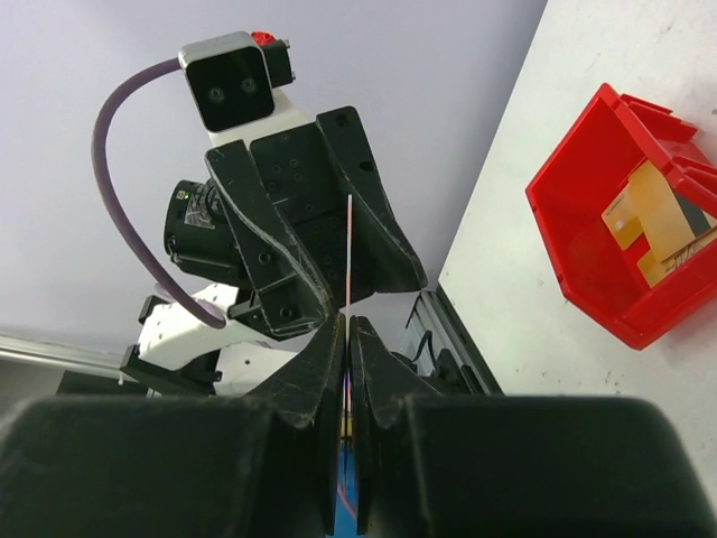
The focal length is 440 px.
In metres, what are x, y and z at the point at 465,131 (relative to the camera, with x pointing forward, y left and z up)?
(0.775, -0.193, 0.239)

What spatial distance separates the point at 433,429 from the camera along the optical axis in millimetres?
32

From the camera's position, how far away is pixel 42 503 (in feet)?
0.093

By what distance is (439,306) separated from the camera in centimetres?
79.6

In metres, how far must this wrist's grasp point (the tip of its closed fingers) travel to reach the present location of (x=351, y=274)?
0.091

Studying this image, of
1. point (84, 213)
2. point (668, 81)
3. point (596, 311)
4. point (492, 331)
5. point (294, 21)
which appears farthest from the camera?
point (84, 213)

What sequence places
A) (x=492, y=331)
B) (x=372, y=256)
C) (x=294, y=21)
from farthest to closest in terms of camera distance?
(x=294, y=21) > (x=492, y=331) > (x=372, y=256)

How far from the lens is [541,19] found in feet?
2.134

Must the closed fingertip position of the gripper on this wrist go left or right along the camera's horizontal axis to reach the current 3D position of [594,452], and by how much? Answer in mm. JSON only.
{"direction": "right", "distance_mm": 20}

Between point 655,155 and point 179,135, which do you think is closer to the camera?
point 655,155

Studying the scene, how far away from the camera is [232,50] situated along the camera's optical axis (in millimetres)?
221

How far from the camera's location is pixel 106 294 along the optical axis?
2.712 ft

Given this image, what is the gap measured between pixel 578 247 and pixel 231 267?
297mm

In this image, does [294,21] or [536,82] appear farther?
[294,21]

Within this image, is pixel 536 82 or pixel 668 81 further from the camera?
pixel 536 82

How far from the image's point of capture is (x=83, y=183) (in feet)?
2.427

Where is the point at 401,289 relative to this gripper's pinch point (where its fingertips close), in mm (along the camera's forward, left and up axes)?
(43, -23, 9)

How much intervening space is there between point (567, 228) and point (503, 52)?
460 millimetres

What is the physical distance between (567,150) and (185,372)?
1.550ft

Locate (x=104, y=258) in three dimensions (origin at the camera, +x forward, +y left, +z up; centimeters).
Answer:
(79.8, 45.8, 1.7)

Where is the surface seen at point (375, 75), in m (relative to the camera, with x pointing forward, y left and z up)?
(0.725, -0.033, 0.316)

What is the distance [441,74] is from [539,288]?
418 millimetres

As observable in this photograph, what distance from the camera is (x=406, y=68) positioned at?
0.725m

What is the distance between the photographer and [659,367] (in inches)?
13.37

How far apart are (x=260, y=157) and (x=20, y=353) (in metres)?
0.893

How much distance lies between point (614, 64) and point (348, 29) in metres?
0.399

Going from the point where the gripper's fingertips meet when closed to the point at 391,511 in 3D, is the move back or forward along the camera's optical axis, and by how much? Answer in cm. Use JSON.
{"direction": "back", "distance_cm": 10.7}
